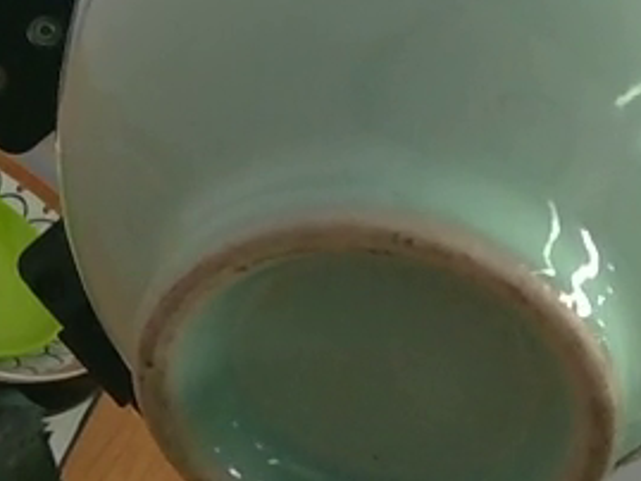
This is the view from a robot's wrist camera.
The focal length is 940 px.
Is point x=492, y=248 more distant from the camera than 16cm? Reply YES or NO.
NO
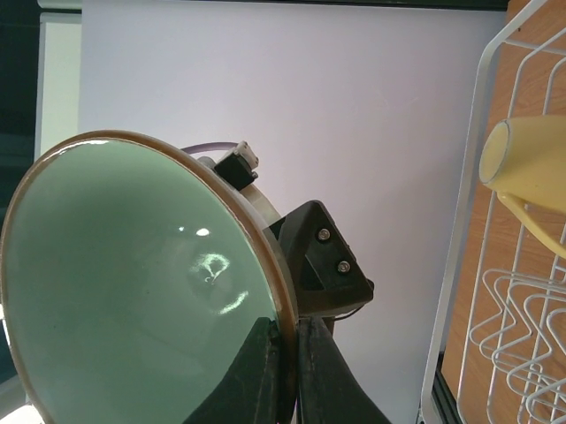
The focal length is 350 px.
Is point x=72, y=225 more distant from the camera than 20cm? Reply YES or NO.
NO
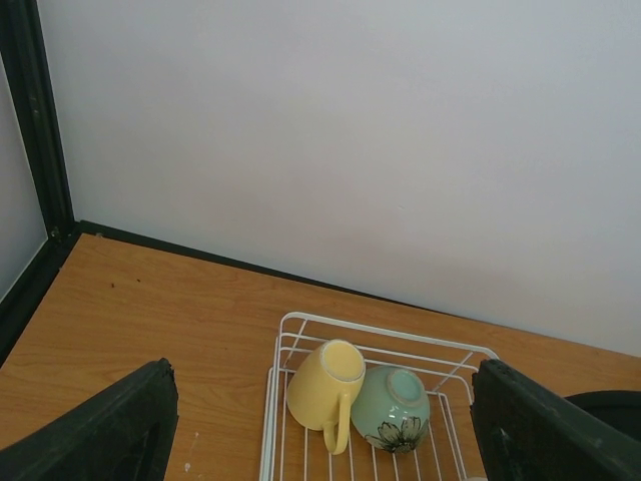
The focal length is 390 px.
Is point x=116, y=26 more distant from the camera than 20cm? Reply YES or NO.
YES
